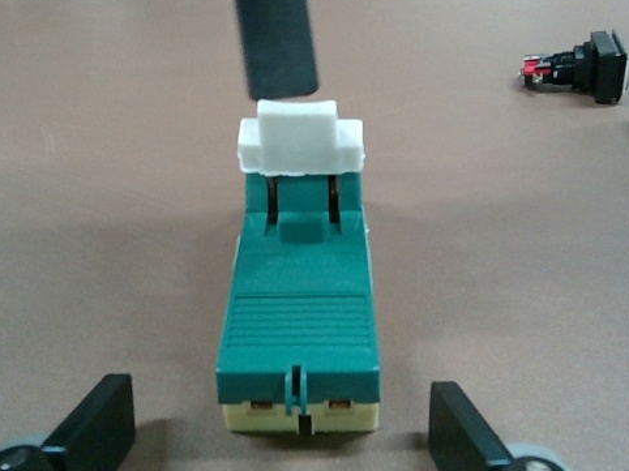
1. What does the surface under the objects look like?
It is a plain, flat, brownish-grey surface.
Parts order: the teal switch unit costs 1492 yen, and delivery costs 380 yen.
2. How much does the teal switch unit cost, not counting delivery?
1492 yen
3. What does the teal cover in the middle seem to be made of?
It seems to be made of hard moulded plastic.
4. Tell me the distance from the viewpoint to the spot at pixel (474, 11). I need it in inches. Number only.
20.0
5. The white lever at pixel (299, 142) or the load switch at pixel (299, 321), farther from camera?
white lever
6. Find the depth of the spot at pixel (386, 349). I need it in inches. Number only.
6.8
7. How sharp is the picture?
It is a little soft and grainy, but the main objects are still clear.
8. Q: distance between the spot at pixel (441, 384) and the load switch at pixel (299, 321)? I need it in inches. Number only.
1.8
